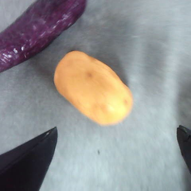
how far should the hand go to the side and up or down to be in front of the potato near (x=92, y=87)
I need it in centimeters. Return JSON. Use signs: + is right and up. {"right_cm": -2.5, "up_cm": 1.6}
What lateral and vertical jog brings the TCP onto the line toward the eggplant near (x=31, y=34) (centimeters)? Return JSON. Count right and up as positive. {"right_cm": -9.2, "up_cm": 6.5}
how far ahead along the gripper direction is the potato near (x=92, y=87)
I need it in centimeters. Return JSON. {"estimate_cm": 6.0}
